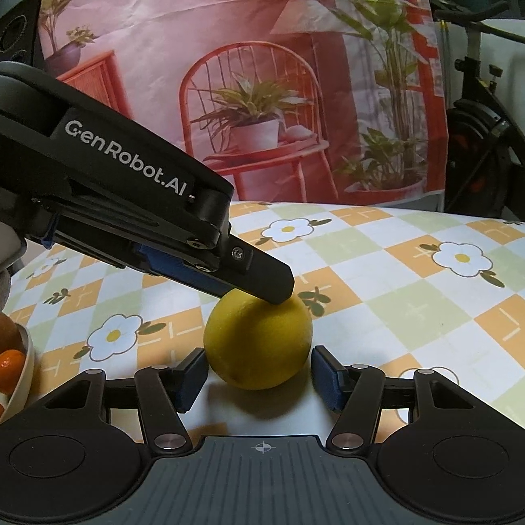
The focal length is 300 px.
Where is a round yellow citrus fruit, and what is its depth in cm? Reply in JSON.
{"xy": [256, 343], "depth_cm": 12.0}
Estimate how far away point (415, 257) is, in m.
0.230
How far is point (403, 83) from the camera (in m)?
0.744
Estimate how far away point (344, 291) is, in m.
0.216
